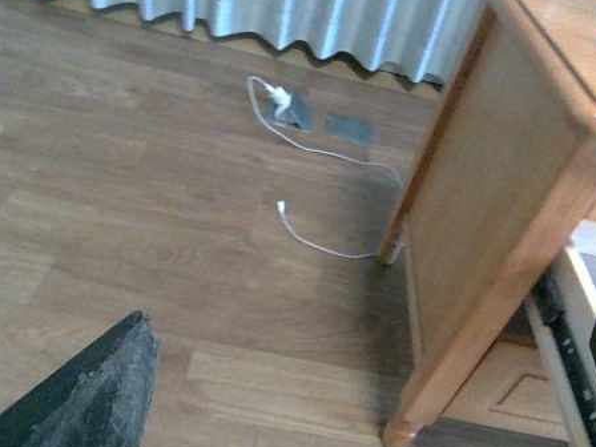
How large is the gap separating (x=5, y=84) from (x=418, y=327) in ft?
3.285

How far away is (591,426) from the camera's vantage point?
356 millimetres

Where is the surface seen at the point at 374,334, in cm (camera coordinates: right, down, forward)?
(12.3, 17.8, 84.4)

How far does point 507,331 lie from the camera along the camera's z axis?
0.500 metres

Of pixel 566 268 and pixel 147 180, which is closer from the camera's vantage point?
pixel 566 268

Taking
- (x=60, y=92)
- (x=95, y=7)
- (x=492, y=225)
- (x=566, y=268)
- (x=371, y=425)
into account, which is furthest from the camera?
(x=95, y=7)

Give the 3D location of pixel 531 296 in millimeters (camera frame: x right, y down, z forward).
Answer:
(209, 65, 465)

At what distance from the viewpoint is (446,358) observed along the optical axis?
53.7 cm

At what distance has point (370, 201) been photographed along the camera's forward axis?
1116 millimetres

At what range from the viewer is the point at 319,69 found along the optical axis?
1.555 metres

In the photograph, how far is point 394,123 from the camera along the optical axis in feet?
4.617

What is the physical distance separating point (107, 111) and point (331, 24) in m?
0.675

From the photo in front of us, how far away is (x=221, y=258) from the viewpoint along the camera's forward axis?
0.902 meters

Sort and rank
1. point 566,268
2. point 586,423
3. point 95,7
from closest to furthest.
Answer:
point 586,423 → point 566,268 → point 95,7

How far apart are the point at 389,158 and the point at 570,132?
912 millimetres

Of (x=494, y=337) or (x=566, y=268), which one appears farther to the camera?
(x=494, y=337)

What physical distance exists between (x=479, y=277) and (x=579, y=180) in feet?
0.450

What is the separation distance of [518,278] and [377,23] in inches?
46.97

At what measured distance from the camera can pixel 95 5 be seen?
4.800ft

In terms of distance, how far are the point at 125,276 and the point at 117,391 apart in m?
0.787

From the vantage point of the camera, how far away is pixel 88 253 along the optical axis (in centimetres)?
85.0

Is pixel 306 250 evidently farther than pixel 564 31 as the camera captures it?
Yes

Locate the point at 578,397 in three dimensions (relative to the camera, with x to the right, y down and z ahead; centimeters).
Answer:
(20.5, 12.7, 37.8)
